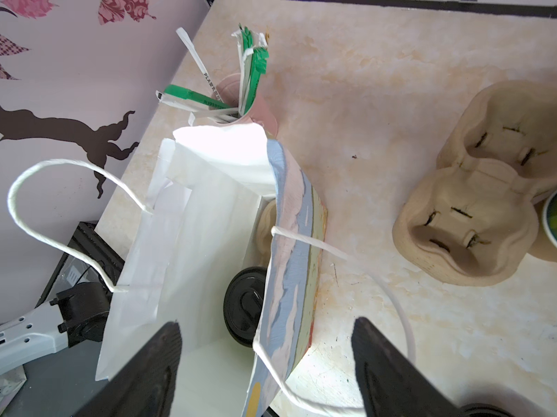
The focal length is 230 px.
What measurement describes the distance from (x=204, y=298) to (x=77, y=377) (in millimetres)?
484

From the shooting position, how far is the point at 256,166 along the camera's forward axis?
0.805 ft

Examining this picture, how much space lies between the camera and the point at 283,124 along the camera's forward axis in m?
0.480

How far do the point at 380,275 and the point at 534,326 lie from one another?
17.3 centimetres

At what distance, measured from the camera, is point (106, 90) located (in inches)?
21.89

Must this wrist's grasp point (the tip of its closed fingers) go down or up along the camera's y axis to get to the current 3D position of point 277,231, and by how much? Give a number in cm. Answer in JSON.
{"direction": "up", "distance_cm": 3.2}

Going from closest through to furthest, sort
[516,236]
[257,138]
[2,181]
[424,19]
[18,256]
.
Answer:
[257,138]
[516,236]
[424,19]
[2,181]
[18,256]

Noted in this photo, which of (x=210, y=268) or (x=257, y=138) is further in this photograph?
(x=210, y=268)

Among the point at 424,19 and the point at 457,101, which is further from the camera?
the point at 424,19

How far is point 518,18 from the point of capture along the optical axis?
0.384 metres

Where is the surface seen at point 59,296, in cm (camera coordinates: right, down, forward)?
(-35.3, 13.4, 36.2)

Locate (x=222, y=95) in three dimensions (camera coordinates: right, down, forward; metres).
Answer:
(-0.105, -0.197, 0.422)

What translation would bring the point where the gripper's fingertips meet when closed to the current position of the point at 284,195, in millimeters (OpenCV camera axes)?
(11, -55, 75)

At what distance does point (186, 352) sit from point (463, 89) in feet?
1.788

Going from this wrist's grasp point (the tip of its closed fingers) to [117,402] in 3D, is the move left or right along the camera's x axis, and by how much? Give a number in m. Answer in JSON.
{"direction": "left", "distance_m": 0.034}

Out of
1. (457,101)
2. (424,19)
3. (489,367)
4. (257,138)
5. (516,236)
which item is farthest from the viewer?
(424,19)

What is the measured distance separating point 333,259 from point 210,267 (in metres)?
0.203

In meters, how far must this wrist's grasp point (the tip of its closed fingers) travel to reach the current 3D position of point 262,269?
0.221

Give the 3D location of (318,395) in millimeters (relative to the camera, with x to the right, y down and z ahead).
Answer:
(59, 264, 370)

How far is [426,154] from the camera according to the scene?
0.387 meters

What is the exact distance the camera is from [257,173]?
0.274 meters

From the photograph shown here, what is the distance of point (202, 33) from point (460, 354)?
827mm

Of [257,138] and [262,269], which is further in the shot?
[262,269]

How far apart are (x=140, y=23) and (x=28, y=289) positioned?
2.365ft

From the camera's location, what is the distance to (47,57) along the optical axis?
445 mm

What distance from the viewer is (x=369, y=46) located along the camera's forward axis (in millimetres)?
454

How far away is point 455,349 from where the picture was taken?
33.3cm
